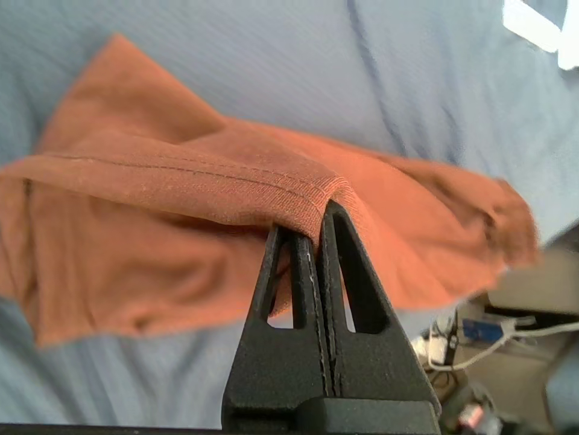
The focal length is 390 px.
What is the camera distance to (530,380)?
111.5cm

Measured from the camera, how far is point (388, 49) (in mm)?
403

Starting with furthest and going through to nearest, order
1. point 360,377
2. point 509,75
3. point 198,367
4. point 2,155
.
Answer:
point 509,75 → point 198,367 → point 2,155 → point 360,377

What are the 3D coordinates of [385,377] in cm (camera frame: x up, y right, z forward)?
(-3.1, 1.8, 7.6)

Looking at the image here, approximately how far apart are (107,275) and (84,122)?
9.0 cm

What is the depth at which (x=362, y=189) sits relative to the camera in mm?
343

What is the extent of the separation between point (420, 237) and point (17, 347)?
1.081ft

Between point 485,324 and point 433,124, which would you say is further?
point 485,324

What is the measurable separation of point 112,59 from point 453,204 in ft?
1.063

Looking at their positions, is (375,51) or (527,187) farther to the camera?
(527,187)

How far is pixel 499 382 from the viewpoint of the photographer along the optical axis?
1.190 m

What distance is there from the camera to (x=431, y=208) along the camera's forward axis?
0.386 meters

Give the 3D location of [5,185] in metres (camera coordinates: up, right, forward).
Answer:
(0.016, -0.145, 0.194)

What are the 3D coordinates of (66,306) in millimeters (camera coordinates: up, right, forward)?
(-47, -118, 202)

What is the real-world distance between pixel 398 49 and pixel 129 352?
378mm

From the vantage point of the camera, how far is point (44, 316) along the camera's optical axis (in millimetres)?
195

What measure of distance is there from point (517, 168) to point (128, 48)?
1.713ft

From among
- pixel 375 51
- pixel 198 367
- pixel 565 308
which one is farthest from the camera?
pixel 565 308

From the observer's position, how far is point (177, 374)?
0.280 metres

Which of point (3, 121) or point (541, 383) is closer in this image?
point (3, 121)

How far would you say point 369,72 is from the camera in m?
0.385

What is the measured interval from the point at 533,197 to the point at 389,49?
1.101 feet

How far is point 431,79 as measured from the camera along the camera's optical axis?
17.55 inches
